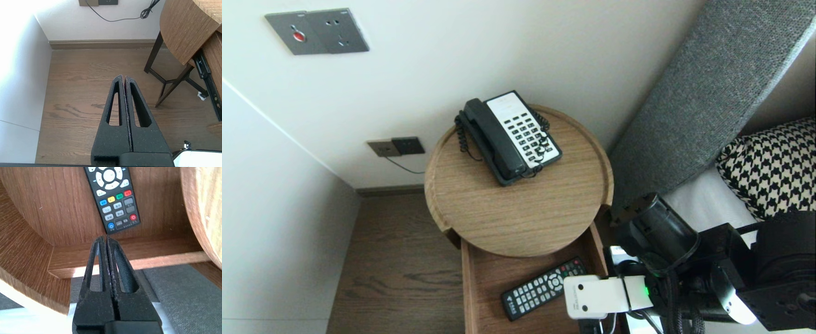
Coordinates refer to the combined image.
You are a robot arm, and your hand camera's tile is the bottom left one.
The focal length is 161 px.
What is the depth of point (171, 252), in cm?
18.9
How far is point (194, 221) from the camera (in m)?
0.13
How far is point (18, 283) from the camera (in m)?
0.14
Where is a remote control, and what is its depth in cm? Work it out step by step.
Position in the image: (111, 192)
Edge pixels: (93, 195), (131, 182)
Apparent size = sqrt((131 - 93)^2 + (195 - 182)^2) = 40 px
Real size: about 4.7 cm
Depth = focal length * real size / apparent size = 161 * 4.7 / 40 = 18.9 cm
